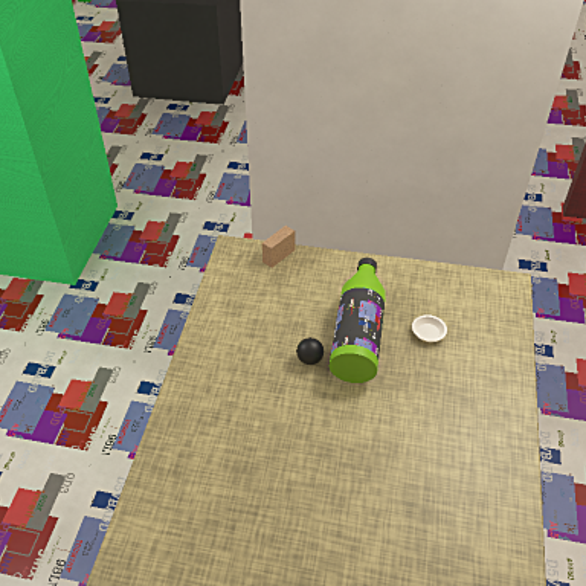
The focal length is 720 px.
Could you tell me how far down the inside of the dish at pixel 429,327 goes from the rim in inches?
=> Roughly 0.4 inches.
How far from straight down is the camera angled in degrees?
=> Roughly 43 degrees.
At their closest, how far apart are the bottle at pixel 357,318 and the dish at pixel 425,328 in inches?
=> Roughly 1.8 inches.
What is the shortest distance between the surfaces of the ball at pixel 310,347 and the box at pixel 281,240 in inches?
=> Roughly 7.0 inches.
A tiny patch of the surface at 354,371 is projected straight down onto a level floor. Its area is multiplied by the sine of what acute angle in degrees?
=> Roughly 0 degrees.
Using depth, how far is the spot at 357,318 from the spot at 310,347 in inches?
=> Roughly 3.1 inches.
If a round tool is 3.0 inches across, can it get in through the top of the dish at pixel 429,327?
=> Nope.
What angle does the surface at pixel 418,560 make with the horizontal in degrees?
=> Roughly 0 degrees.
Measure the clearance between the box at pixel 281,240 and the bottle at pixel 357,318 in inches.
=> Roughly 4.7 inches.
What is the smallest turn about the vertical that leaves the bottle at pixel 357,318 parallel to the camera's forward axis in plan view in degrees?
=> Roughly 9 degrees.
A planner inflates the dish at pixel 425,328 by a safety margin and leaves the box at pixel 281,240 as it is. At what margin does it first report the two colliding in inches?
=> Roughly 9.6 inches.
